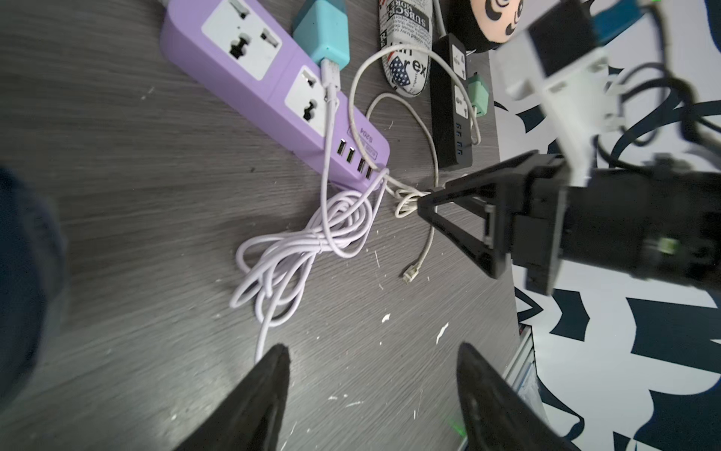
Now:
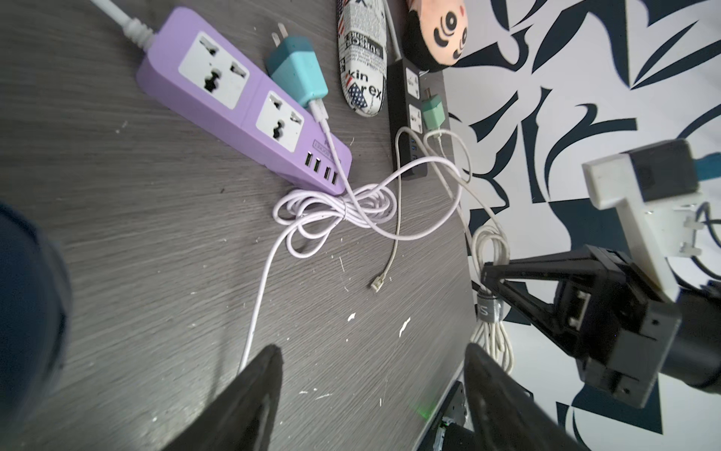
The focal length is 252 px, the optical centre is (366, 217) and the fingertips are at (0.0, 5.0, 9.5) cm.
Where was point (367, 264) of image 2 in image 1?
[404, 261]
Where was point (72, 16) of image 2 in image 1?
out of view
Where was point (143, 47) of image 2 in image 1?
[163, 1]
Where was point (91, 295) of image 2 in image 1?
[110, 276]
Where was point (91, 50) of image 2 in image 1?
[118, 6]
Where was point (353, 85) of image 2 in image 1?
[395, 59]
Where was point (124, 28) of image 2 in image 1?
out of view
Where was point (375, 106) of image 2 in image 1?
[418, 83]
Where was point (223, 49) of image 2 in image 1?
[254, 13]
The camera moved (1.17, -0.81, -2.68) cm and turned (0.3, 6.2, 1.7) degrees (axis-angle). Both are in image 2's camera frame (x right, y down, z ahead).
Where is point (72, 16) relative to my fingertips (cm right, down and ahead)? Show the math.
Same point in image 1: out of view, so can't triangulate
Depth by eye ≈ 13.6 cm
Right of the camera ≈ -16.0 cm
Down from the camera ≈ -10.1 cm
Offset = (right, down, depth) - fingertips = (-16.0, -10.1, 13.6) - (0.0, 5.0, 9.5) = (-16.0, -15.1, 4.1) cm
Is that point where the fingertips would close? no
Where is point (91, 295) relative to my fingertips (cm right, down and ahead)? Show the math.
Same point in image 1: (110, 276)
Lens distortion: small
Corrected for the turn = (110, 276) rotated by (-0.3, -6.2, -1.7) degrees = (49, 294)
Disparity in x = 49 - 91 = -42 px
Pixels from centre = 49 - 366 = -317 px
Depth = (focal length * move right - pixels from centre * move ahead) / disparity = (252 * 1.17 - (-317) * (-2.68)) / (-42) = (294.84 - 849.56) / (-42) = -554.72 / (-42) = 13.2 cm
Right of the camera ≈ -14.5 cm
Down from the camera ≈ 3.9 cm
Offset = (right, down, depth) - fingertips = (-14.5, 3.9, 13.2) - (0.0, 5.0, 9.5) = (-14.5, -1.1, 3.7) cm
Is that point where the fingertips would close? no
